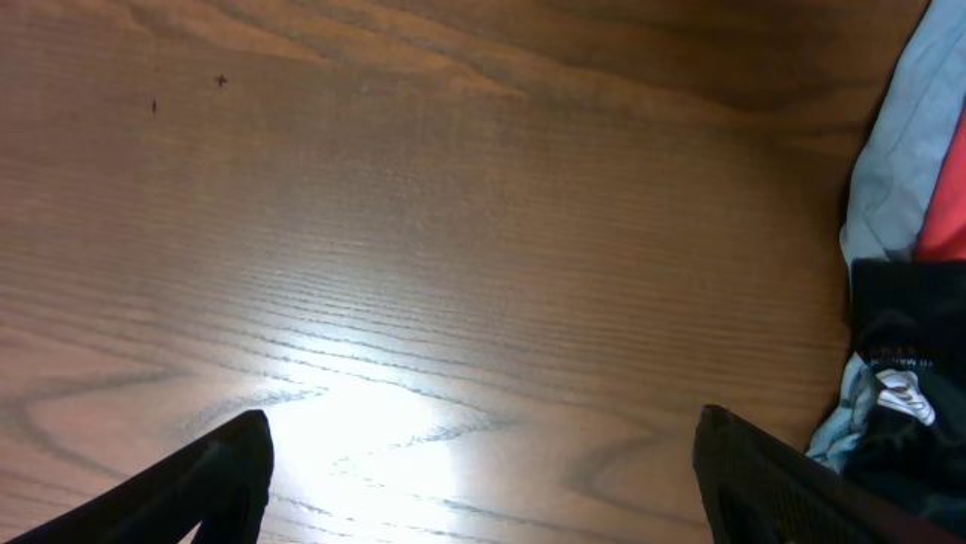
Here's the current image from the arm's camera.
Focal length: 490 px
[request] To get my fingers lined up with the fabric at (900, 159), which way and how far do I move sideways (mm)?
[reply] 228 millimeters right
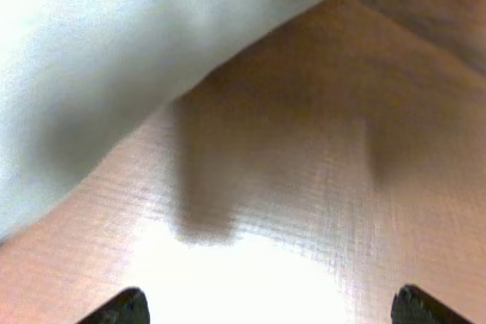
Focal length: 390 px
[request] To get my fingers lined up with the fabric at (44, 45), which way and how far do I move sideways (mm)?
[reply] 68 millimeters left
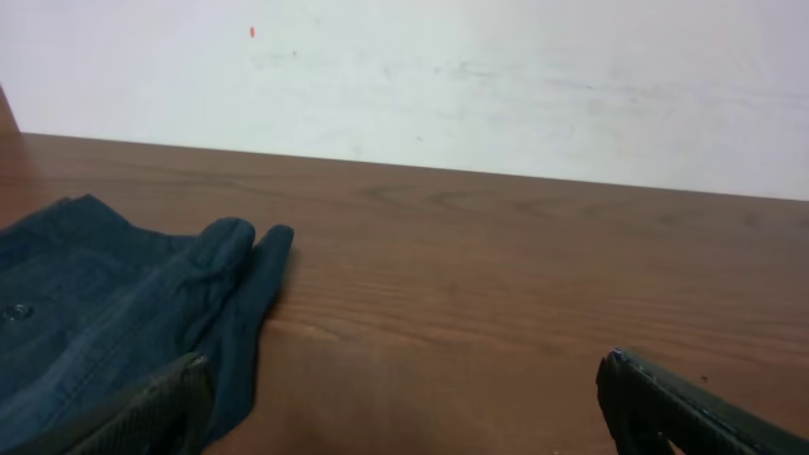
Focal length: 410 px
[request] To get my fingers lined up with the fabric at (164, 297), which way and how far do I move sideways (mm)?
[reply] 152 millimeters left
